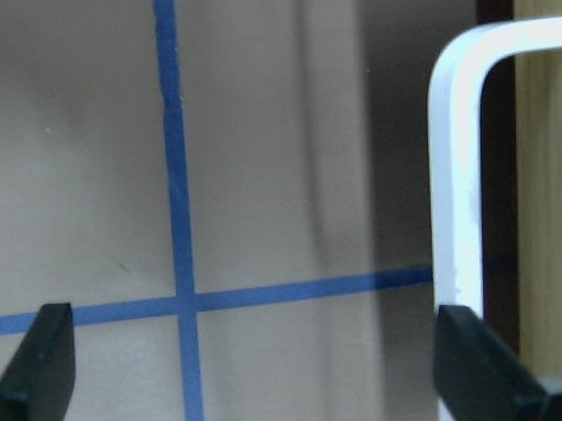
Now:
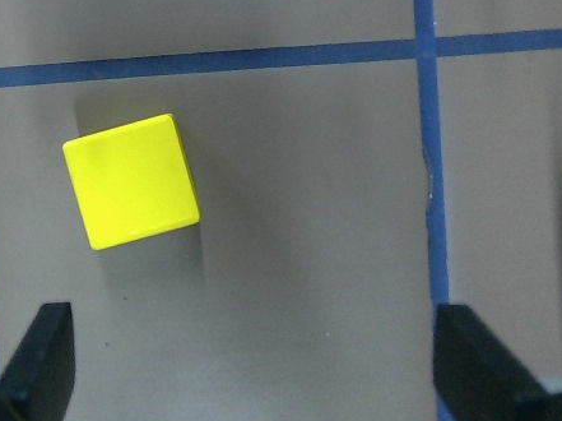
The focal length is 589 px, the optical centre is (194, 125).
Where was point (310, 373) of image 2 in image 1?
[29, 172]
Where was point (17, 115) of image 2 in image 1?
out of view
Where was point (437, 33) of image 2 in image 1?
out of view
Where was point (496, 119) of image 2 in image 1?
out of view
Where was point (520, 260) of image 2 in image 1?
[254, 48]
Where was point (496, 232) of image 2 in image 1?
[228, 17]
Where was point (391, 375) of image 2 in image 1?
[120, 172]
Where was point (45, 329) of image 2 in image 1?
on the gripper
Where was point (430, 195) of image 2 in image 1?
out of view
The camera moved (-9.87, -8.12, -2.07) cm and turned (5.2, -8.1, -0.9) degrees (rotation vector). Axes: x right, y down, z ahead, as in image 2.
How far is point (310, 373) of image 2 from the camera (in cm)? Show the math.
Same point in image 1: (29, 172)
Lens distortion: small
Without the rotation = (29, 172) rotated by (-5.2, 8.1, 0.9) degrees = (114, 222)
Disparity in x = 114 - 310 = -196 px
Pixels from centre = 114 - 194 = -80 px
Depth = (focal length · move right - pixels from centre · move ahead) / disparity = (589 · (-9.87) - (-80) · (-2.07)) / (-196) = (-5813.43 - 165.6) / (-196) = -5979.03 / (-196) = 30.5 cm
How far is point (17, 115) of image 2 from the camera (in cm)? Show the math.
Same point in image 1: out of view, so can't triangulate
Depth ≈ 30.0 cm
